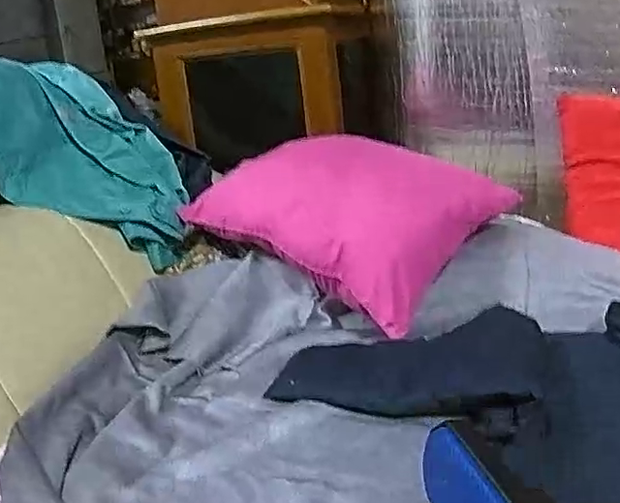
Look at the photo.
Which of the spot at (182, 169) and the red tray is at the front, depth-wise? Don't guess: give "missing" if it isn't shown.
missing
Say the depth of the teal garment. No need to be exact. Don't guess: give "missing" if it isn't shown.
0.87 meters or so.
Point to a cream sofa, then give the depth in metres. Don't guess: give "missing" if it isn't shown.
(33, 285), 0.68 meters
